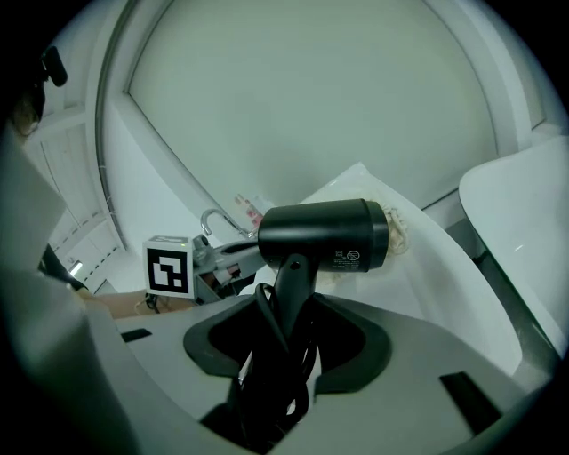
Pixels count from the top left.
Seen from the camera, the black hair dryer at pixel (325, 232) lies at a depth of 11.4 cm.
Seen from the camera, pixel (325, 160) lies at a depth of 50.7 cm.
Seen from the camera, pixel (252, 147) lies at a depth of 55.2 cm.
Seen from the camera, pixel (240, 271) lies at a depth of 18.8 cm.
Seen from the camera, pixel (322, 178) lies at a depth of 55.2 cm.
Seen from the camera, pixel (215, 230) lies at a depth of 75.2 cm.
